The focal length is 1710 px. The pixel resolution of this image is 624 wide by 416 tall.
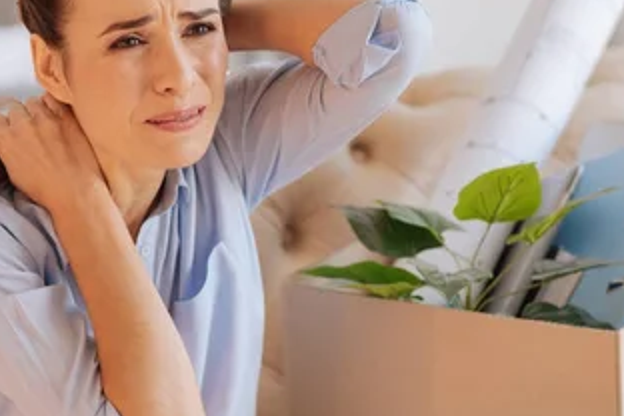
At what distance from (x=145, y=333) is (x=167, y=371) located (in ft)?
0.12

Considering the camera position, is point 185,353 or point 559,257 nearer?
point 185,353

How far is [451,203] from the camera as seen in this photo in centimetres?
176

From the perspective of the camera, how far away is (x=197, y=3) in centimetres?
142

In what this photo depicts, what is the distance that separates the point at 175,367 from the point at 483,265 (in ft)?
1.43

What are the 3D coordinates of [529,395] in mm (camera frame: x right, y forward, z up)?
(195, 1537, -168)

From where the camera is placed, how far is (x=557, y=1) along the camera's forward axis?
1.91 meters

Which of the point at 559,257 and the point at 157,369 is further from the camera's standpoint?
the point at 559,257

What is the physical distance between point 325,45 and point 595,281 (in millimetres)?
360

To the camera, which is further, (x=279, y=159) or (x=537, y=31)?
(x=537, y=31)

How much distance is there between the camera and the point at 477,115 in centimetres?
187

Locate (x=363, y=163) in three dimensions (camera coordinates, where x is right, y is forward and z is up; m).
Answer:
(0.06, 2.04, 0.05)

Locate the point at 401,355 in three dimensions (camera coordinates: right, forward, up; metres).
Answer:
(0.08, 1.60, -0.14)

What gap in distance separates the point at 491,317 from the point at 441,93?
64 cm

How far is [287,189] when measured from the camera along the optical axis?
1.99 m

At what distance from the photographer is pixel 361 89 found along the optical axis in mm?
1540

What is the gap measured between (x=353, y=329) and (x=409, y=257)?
0.29 feet

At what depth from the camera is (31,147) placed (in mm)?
1430

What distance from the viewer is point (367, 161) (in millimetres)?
2047

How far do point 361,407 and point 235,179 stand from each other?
256mm

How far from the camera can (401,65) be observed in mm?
1548
